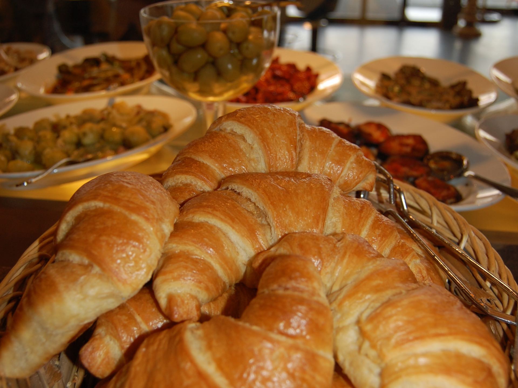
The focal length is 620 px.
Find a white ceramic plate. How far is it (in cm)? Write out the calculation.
Position in the image: (435, 142)
Edges: (309, 107), (510, 184)
Apparent span = sqrt((510 - 309)^2 + (184 - 107)^2) = 215 px
Physical span ≈ 25.3 cm
Depth = focal length * physical span / apparent span = 620 * 25.3 / 215 = 73.0 cm
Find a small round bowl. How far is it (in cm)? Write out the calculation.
Position in the image: (430, 70)
Edges: (353, 74), (497, 93)
Apparent span = sqrt((497 - 353)^2 + (93 - 74)^2) = 145 px
Physical span ≈ 20.8 cm
Depth = focal length * physical span / apparent span = 620 * 20.8 / 145 = 88.9 cm
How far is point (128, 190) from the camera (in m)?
0.462
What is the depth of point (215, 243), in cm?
46.5
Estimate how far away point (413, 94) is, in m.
0.824
